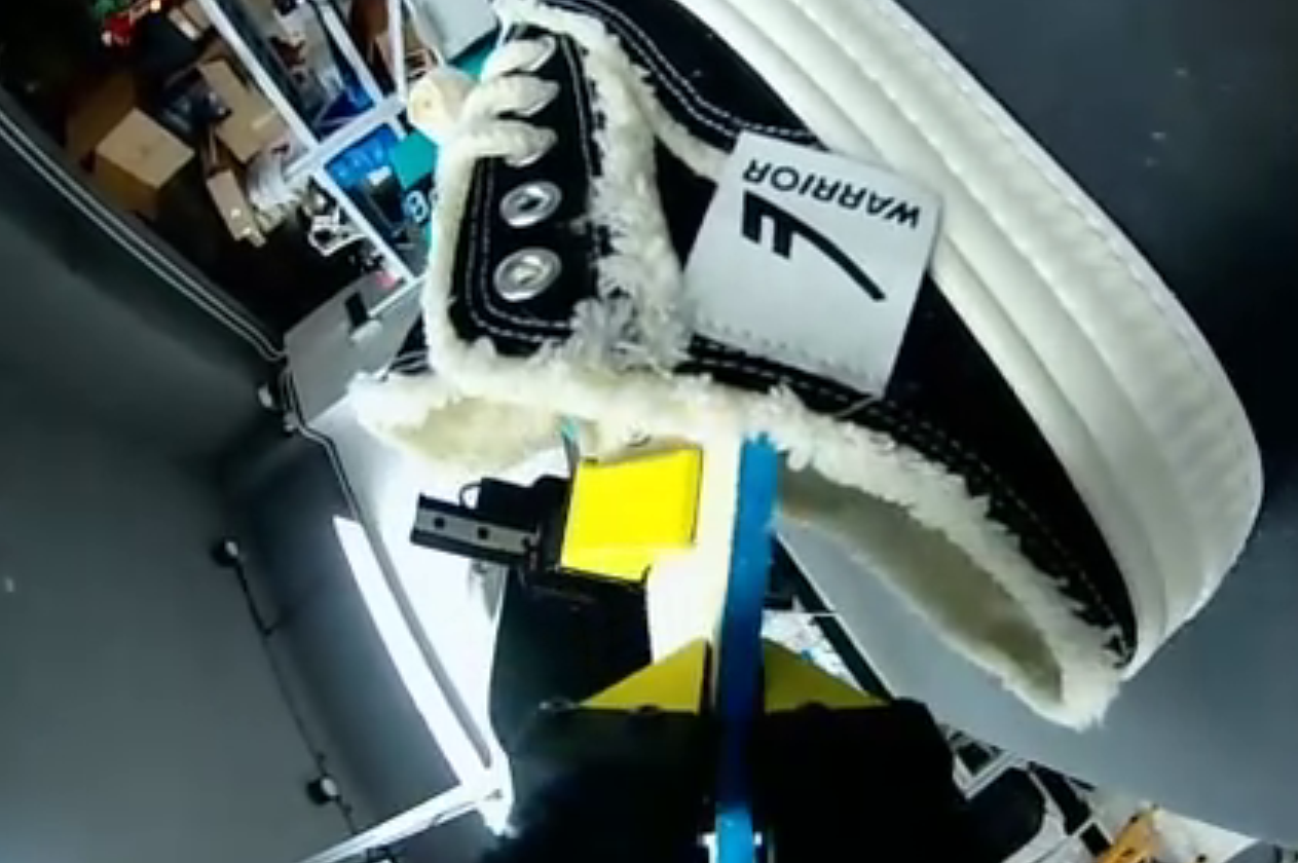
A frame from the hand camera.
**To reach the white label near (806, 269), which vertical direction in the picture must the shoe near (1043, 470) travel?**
up

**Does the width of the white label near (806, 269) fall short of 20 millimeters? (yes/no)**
no

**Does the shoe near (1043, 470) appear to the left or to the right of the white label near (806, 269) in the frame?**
right

